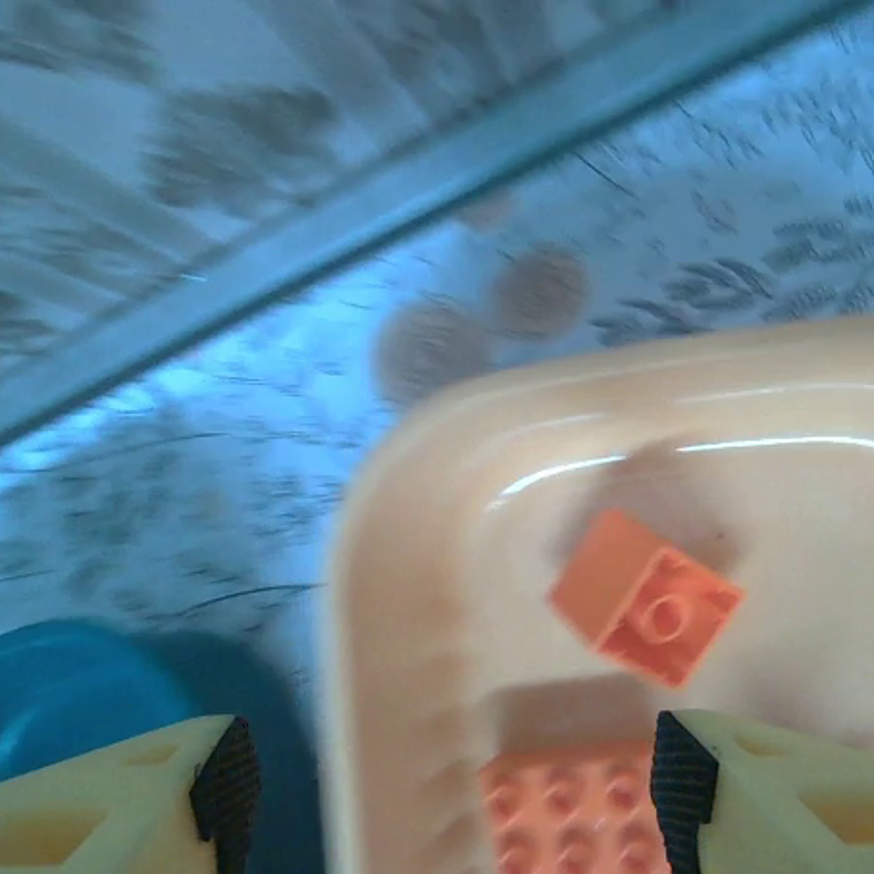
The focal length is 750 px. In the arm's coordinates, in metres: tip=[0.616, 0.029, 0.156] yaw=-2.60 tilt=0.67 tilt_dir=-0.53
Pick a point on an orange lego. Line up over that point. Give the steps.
Orange lego: pixel (643, 605)
Spot straight below the gripper: (594, 656)
Error right in the picture ~ 0.012 m
Error up in the picture ~ 0.012 m
Picture right, in the arm's axes = (cos(yaw), sin(yaw)) = (cos(-2.60), sin(-2.60)) = (-0.857, -0.516)
Picture up, in the arm's axes = (-sin(yaw), cos(yaw)) = (0.516, -0.857)
Move = error right * picture right + error up * picture up = 0.012 * (-0.857, -0.516) + 0.012 * (0.516, -0.857) = (-0.004, -0.016) m
Target = tip + move = (0.616, 0.029) + (-0.004, -0.016) = (0.612, 0.013) m
Distance to move = sqrt((-0.004)**2 + (-0.016)**2) = 0.016 m
Lined up to begin with (within 0.02 m)? 0.016 < 0.02, so yes
